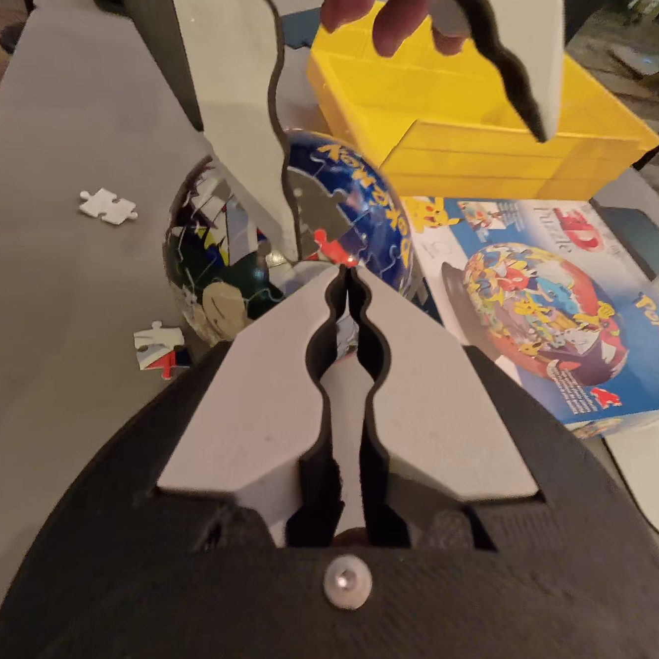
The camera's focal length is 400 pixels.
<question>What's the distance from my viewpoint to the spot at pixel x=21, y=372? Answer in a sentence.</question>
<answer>Measured from the camera, the spot at pixel x=21, y=372 is 8.8 inches away.</answer>
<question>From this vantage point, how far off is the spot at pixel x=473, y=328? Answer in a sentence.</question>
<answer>Relative to the camera, the spot at pixel x=473, y=328 sits at a depth of 9.8 inches.</answer>
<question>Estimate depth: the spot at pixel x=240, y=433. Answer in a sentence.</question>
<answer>The camera sees the spot at pixel x=240, y=433 at a depth of 3.0 inches.</answer>
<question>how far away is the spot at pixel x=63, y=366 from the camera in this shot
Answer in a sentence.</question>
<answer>The z-distance from the camera to the spot at pixel x=63, y=366 is 9.0 inches.</answer>
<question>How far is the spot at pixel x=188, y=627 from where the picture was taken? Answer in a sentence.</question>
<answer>The z-distance from the camera to the spot at pixel x=188, y=627 is 1.9 inches.</answer>
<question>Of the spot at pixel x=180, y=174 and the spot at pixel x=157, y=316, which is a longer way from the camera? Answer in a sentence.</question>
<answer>In terms of distance to the camera, between the spot at pixel x=180, y=174 and the spot at pixel x=157, y=316 the larger belongs to the spot at pixel x=180, y=174.</answer>
